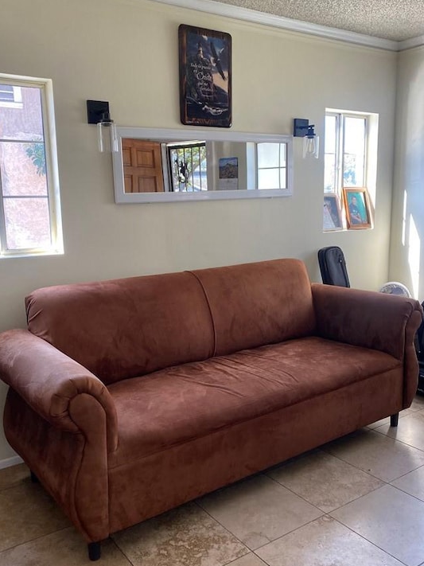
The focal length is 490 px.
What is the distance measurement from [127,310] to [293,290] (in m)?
1.17

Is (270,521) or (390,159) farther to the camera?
(390,159)

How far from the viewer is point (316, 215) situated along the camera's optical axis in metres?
3.70

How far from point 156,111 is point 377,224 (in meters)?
2.20

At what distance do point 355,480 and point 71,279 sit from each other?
1764 mm

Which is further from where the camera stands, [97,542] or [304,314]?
[304,314]

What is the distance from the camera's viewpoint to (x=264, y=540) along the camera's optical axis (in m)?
1.96

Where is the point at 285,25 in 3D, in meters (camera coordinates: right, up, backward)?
(0.48, 1.70, -3.26)

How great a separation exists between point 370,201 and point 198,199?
1.76m

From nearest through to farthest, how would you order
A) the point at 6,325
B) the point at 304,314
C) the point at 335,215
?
the point at 6,325 < the point at 304,314 < the point at 335,215

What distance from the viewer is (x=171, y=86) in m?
2.87

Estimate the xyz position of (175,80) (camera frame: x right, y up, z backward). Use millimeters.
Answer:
(-216, 1191, -2877)

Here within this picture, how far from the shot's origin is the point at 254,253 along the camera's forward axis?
3386mm

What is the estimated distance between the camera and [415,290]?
13.4 feet

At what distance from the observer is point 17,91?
96.6 inches

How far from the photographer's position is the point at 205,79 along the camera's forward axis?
2956mm

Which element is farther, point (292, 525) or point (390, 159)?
point (390, 159)

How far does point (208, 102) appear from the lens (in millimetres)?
2994

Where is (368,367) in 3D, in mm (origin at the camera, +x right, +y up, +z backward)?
(838, -451, -2644)

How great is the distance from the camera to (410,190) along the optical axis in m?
4.04

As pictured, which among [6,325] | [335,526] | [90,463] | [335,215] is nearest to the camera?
[90,463]

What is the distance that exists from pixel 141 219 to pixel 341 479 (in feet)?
5.72

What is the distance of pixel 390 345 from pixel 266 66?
195cm
